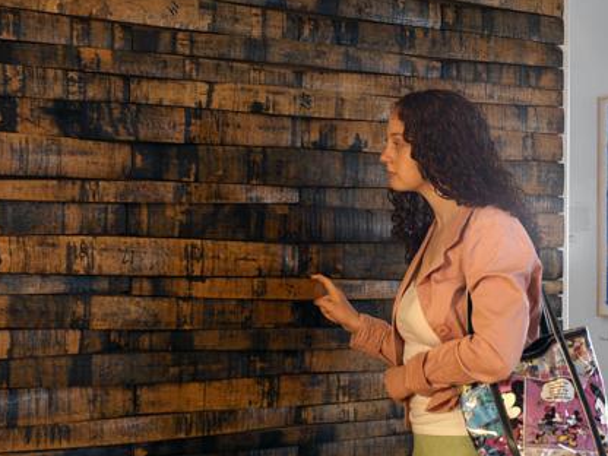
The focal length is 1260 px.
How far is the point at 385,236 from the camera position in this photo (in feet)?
12.2

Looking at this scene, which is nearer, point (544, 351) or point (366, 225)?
point (544, 351)

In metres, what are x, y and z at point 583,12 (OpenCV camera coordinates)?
(2.18, -1.68, 9.78)

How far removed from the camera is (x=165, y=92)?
3312mm

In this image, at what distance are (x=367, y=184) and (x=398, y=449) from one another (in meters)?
0.80

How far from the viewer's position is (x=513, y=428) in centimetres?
281

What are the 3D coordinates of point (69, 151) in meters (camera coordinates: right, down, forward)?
(-0.59, -0.19, 3.16)

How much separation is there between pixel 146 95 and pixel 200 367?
736 mm

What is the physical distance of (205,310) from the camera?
3386 mm

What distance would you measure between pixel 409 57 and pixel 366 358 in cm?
91

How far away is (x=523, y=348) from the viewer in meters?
2.83

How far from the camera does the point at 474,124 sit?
116 inches

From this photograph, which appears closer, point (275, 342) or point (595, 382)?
point (595, 382)

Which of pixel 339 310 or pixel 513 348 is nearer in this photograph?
pixel 513 348

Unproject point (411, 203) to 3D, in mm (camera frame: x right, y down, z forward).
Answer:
(280, -63, 3286)

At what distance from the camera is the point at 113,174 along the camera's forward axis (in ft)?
10.6

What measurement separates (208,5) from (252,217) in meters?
0.59

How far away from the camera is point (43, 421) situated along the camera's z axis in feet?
10.3

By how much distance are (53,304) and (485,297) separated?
1.10 meters

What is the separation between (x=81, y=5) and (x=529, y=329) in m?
1.37

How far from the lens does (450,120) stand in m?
2.92
